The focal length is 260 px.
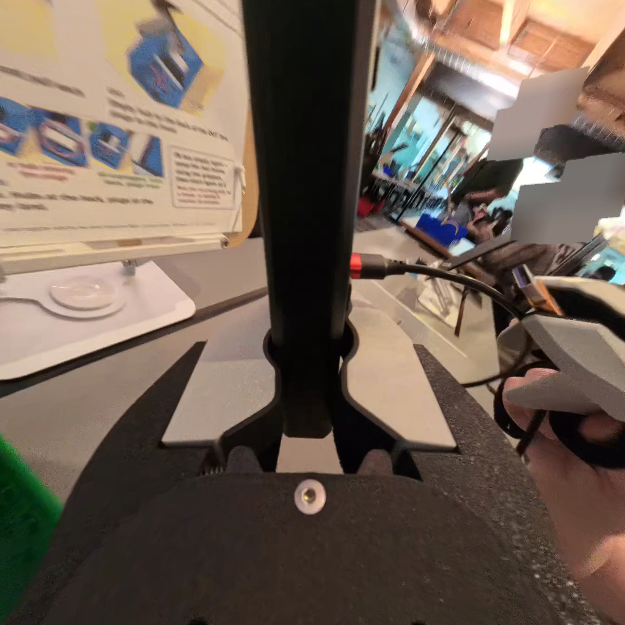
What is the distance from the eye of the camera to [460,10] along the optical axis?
4445mm

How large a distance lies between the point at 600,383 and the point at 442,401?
0.082 meters

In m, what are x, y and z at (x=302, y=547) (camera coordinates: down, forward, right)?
(0.039, 0.043, -0.002)

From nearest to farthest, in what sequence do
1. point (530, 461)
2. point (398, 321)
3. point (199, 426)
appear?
1. point (199, 426)
2. point (530, 461)
3. point (398, 321)

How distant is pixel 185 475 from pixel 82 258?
0.221m

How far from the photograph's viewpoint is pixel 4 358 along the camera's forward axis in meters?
0.245

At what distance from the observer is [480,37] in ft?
14.193

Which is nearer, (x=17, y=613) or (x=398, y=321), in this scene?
(x=17, y=613)

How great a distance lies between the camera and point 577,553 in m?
0.169

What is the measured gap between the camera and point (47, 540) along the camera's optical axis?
0.143m

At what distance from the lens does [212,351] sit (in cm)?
8.9

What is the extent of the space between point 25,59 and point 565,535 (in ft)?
1.460

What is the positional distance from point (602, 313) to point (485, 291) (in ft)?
0.160

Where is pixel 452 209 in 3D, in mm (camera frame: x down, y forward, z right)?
(-995, 2533, 1357)

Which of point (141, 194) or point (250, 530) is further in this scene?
point (141, 194)

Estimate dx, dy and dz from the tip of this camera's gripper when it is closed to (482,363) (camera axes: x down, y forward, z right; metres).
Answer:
(0.173, 0.710, 0.556)

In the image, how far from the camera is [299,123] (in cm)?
5.2

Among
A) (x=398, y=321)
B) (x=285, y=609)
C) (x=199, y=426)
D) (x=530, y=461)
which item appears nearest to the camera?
(x=285, y=609)

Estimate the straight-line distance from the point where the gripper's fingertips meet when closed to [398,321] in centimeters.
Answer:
43.7

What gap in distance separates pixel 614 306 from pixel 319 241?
14.7 cm

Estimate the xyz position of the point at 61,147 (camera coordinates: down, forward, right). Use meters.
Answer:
(-0.114, 0.181, -0.174)

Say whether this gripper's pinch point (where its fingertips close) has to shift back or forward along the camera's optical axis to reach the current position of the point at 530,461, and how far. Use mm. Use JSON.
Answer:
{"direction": "forward", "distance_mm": 50}

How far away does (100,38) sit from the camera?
0.178 m

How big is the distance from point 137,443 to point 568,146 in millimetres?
6981

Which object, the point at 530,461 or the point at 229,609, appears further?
the point at 530,461

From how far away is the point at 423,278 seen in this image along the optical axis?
1.247 metres

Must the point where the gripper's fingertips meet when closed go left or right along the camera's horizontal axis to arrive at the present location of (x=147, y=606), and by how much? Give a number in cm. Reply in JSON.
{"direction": "left", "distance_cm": 2.3}
